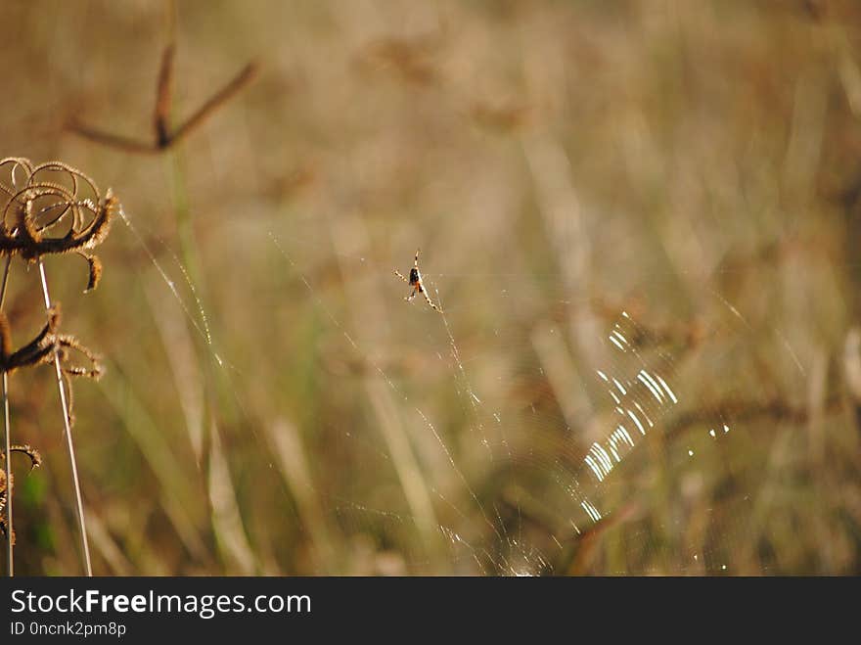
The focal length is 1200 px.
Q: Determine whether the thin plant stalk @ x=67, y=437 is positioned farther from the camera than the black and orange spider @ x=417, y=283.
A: no
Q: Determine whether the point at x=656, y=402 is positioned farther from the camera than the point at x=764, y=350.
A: no
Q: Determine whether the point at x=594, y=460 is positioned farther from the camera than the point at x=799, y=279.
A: no
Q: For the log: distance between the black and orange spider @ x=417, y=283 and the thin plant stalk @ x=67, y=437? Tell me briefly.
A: About 20.1cm, straight-line.
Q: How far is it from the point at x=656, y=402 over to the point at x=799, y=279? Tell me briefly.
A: Around 22.5cm, point to point.
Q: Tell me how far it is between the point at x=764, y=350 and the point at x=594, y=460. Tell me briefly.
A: About 18.7cm.
